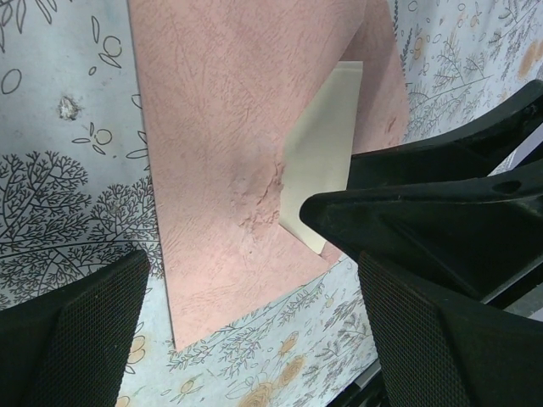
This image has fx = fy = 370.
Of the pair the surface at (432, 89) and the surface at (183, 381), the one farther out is the surface at (432, 89).
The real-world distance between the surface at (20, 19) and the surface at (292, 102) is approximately 0.110m.
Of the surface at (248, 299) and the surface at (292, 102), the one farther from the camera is the surface at (248, 299).
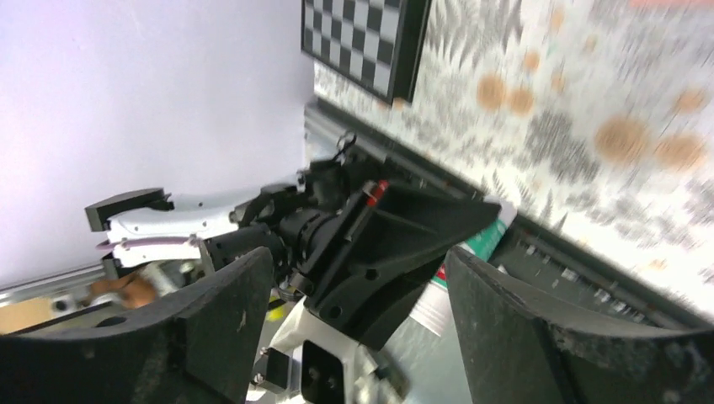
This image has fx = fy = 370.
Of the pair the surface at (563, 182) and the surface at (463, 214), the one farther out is the surface at (563, 182).
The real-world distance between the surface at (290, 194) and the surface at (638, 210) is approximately 0.318m.
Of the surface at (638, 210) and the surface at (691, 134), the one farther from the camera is the surface at (638, 210).
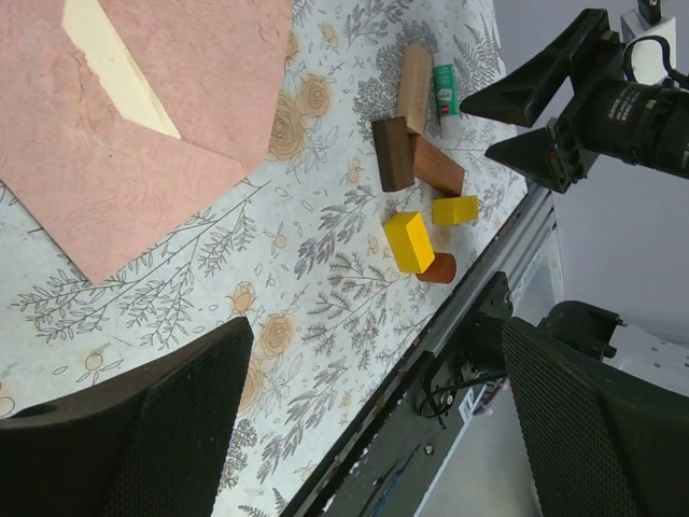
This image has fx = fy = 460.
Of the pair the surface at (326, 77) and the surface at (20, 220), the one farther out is the surface at (326, 77).
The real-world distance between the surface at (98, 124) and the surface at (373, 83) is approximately 0.222m.
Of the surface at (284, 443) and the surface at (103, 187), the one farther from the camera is the surface at (284, 443).
